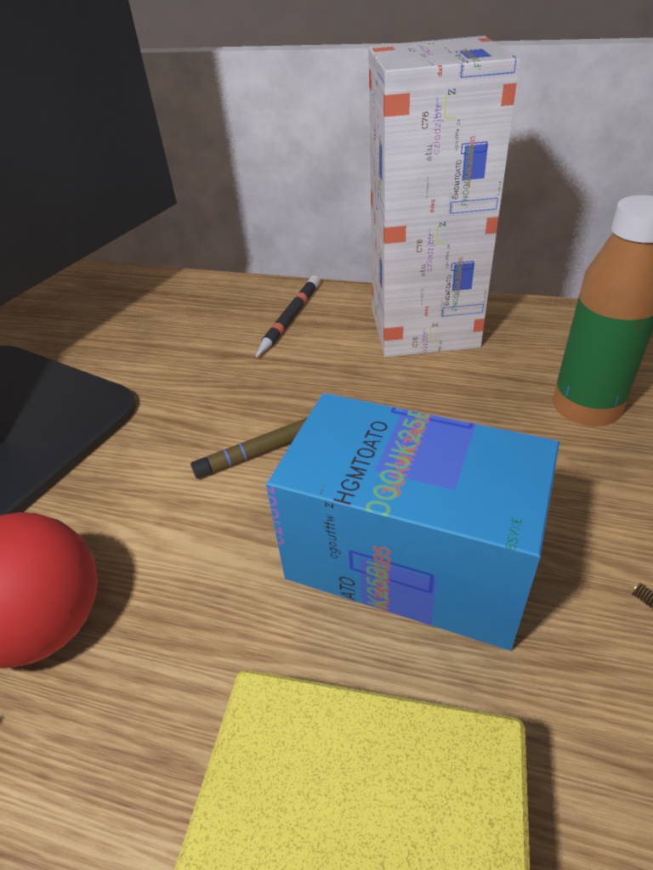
<question>distance from camera to the marker at 246,449?</question>
<answer>377 millimeters</answer>
<question>distance from camera to the pen at 288,314?</question>
<answer>495 millimeters</answer>
<question>distance from camera to pixel 89,82?</question>
<answer>404 millimeters</answer>
<question>distance from camera to pixel 114,234?</question>
<answer>460 millimeters</answer>
<question>distance from camera to the box at 436,187?</question>
<answer>371 millimeters</answer>
<question>distance from camera to pixel 195,376?</question>
<answer>455 millimeters</answer>
<question>What's the straight distance from the pen at 288,314 over to the marker at 246,449?</question>
<answer>163 millimeters</answer>
